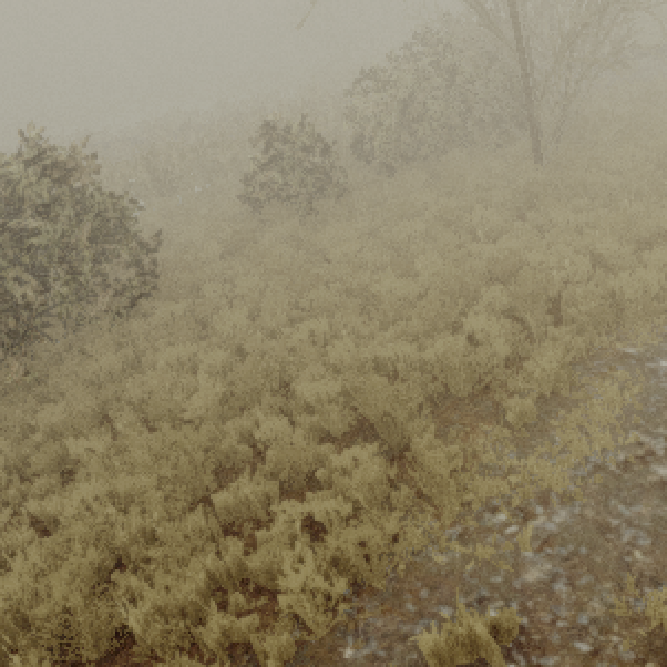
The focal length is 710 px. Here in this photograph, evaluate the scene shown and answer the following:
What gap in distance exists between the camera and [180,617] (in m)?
5.78

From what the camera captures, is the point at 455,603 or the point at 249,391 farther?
the point at 249,391

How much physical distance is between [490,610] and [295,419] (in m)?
3.25

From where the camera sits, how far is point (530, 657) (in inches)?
191

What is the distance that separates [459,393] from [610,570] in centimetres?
286

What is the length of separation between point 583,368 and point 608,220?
381 cm

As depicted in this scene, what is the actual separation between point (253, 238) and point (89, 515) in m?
8.11

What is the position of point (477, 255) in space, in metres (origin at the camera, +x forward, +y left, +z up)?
(11.11, -2.30, 1.26)

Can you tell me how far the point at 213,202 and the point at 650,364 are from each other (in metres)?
13.4

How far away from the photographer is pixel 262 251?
1347 cm

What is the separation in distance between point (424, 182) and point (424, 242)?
5295mm

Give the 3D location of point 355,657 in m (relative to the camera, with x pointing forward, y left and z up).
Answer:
(5.22, -0.17, -2.29)

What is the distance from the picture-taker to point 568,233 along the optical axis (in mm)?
10205

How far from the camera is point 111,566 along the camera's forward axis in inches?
246

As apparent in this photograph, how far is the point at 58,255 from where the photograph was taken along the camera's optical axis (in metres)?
11.0

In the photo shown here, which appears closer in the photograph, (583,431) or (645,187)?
(583,431)

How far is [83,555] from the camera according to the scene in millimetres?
6200

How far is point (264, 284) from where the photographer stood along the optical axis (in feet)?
40.3

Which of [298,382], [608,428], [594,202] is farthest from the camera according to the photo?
[594,202]

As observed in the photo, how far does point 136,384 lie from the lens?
31.4 feet

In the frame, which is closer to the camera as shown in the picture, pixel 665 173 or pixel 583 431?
pixel 583 431

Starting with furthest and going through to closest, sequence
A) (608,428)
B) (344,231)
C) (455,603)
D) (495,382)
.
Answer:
(344,231)
(495,382)
(608,428)
(455,603)

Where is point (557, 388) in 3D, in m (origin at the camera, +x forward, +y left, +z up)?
(7.53, -2.39, -0.57)
